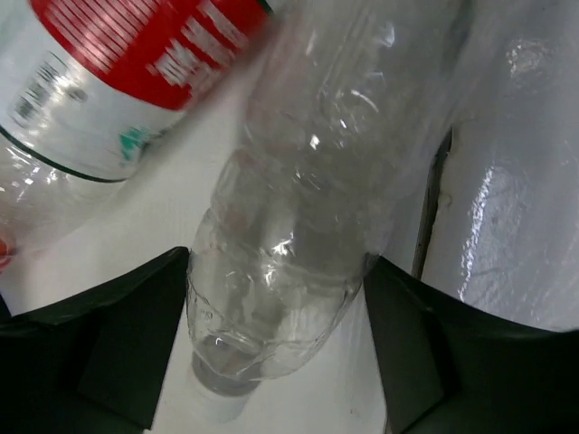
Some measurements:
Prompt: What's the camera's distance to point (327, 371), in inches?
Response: About 7 in.

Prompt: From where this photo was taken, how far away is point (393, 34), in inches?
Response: About 5 in.

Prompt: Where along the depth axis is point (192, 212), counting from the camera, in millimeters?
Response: About 172 mm.

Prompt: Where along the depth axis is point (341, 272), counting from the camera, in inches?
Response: About 6 in.

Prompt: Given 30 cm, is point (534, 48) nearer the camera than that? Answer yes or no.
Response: Yes.

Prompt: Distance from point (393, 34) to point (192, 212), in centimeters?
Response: About 12 cm.

